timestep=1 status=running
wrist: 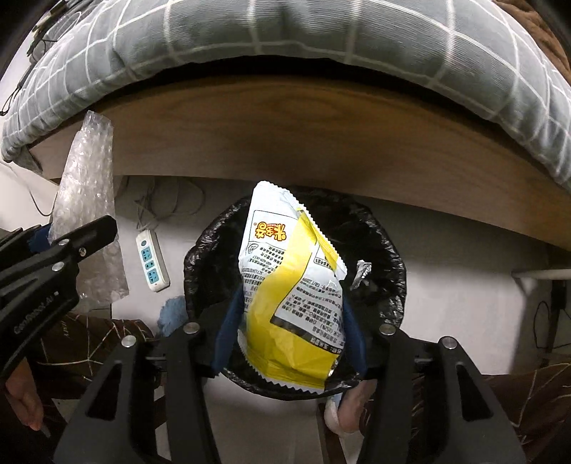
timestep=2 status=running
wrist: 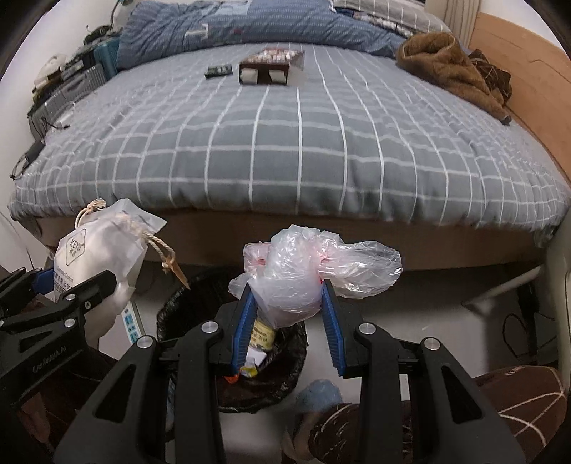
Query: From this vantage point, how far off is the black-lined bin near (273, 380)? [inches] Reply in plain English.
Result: The range from the camera to the black-lined bin near (273, 380) is 13.2 inches.
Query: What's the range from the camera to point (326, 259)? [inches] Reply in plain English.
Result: Measured from the camera, point (326, 259) is 4.5 inches away.
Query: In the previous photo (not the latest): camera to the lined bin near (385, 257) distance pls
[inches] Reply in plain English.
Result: The z-distance from the camera to the lined bin near (385, 257) is 10.2 inches.
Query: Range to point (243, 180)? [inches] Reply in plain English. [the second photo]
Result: Point (243, 180) is at a depth of 8.7 inches.
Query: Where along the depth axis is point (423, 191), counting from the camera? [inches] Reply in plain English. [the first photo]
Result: From where the picture was taken, point (423, 191) is about 9.1 inches away.
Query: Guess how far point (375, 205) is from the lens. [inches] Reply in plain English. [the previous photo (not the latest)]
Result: Point (375, 205) has a depth from the camera of 21.0 inches.
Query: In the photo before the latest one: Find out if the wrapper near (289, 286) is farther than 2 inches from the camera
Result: yes
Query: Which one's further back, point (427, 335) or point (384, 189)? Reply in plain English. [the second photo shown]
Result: Measured from the camera, the farther of point (427, 335) and point (384, 189) is point (427, 335).
